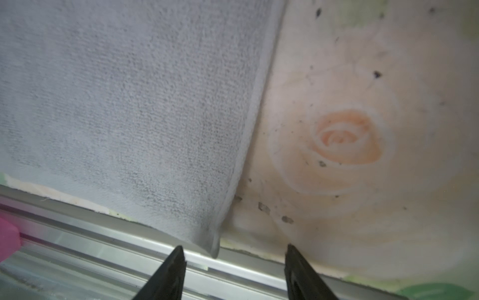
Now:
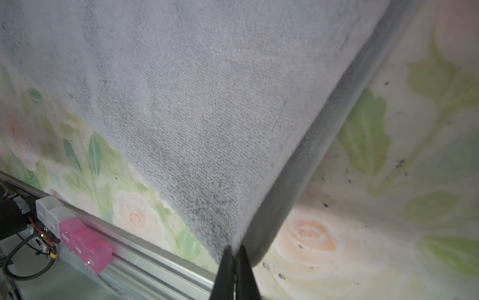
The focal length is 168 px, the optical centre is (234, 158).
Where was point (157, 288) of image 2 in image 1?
[98, 272]
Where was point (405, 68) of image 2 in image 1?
out of view
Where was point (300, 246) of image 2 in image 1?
[322, 166]
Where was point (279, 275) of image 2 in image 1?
[284, 220]
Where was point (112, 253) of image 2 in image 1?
[20, 233]
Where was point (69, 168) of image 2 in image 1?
out of view
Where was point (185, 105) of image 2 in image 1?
out of view
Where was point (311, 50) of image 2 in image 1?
out of view
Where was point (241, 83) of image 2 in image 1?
out of view
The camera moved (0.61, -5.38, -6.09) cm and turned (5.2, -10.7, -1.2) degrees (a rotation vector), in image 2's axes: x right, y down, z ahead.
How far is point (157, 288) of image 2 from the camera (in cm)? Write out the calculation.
Match in image 1: (98, 272)
Lens distortion: small, but non-square pixels can throw off triangulation
Estimated depth ≈ 23.2 cm
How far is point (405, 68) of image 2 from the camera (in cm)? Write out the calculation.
Match in image 1: out of view, so can't triangulate
Estimated depth ≈ 8.7 cm
